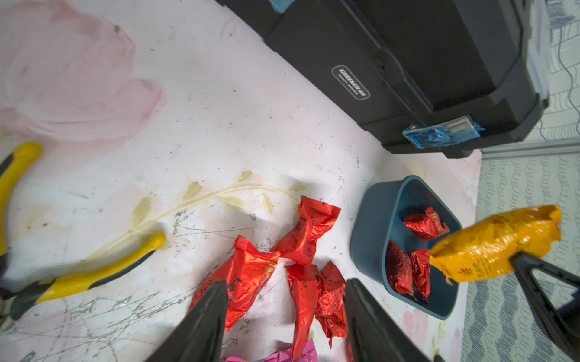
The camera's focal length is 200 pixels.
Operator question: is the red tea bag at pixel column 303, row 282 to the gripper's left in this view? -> No
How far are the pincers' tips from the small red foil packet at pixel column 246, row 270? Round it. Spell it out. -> Four inches
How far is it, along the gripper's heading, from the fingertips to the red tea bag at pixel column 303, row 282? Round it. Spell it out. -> Four inches
